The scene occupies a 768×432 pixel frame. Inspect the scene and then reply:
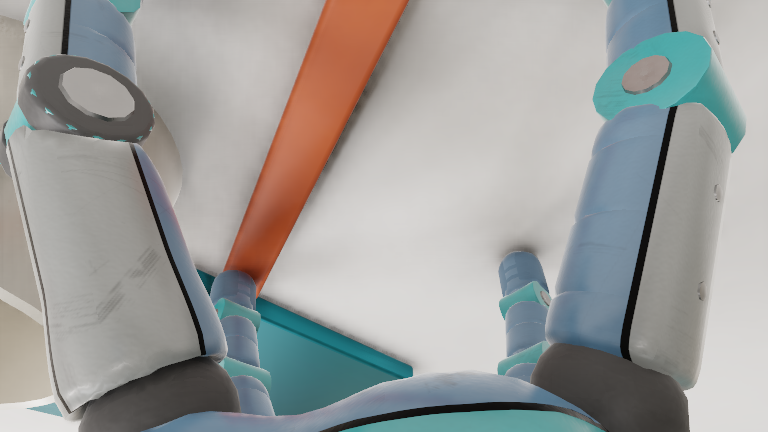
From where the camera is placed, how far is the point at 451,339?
0.692ft

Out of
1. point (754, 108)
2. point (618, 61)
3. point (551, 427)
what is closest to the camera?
point (551, 427)

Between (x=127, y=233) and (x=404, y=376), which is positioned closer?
(x=127, y=233)

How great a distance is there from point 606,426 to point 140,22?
0.120m

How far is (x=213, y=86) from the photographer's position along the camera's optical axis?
0.114 m

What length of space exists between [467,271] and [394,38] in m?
0.098

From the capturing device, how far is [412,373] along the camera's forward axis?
22.7 centimetres

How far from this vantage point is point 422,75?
112 millimetres

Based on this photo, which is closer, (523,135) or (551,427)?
(551,427)

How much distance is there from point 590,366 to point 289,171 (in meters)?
0.098

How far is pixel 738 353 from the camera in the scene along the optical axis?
221 mm

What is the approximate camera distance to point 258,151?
0.425ft

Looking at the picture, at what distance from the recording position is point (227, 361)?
11.6cm

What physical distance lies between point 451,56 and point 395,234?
68 millimetres

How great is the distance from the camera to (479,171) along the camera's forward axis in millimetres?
135

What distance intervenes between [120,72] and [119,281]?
0.035 meters

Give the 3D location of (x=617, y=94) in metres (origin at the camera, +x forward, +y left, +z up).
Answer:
(0.060, -0.033, 0.017)

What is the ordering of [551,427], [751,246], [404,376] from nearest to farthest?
[551,427]
[751,246]
[404,376]

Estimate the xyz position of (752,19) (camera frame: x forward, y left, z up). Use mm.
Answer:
(102, -87, 46)

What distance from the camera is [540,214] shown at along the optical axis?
5.85 inches

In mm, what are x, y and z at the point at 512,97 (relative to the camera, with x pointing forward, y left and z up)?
(117, -35, 32)

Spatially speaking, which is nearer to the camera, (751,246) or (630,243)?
(630,243)

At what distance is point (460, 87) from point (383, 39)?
0.027m
